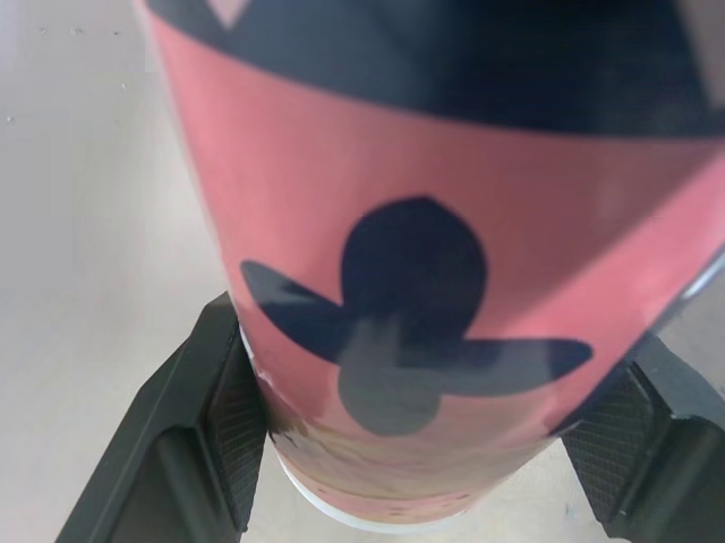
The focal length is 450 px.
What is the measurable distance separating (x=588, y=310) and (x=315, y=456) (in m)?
0.045

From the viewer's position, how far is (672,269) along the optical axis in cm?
5.1

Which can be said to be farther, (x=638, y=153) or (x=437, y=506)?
(x=437, y=506)

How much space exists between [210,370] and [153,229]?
0.299ft

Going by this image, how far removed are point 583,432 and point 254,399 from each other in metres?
0.054

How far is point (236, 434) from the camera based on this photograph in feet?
0.213

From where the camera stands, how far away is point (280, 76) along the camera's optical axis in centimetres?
4.1

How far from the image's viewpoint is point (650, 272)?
50 mm

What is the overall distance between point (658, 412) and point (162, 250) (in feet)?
0.427

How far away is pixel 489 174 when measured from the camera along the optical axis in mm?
41

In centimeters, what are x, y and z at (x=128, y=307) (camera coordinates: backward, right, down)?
(-13.4, -7.1, 1.1)

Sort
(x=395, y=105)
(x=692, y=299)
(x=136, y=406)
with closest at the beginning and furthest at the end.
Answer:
(x=395, y=105) → (x=136, y=406) → (x=692, y=299)

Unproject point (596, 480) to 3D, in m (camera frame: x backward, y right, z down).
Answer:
(-0.070, 0.037, 0.033)

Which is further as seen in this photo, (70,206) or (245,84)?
(70,206)

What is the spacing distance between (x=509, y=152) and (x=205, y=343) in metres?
0.050

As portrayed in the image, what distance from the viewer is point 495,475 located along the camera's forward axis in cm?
7.1

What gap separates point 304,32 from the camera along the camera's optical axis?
0.039 m

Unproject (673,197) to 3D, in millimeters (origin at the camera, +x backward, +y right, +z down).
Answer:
(-43, 31, -7)

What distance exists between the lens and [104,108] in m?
0.142

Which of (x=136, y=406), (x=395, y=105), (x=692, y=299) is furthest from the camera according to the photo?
(x=692, y=299)

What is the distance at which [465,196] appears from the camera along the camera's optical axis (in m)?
0.042

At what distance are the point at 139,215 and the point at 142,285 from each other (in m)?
0.022

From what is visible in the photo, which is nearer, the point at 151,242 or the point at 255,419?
the point at 255,419
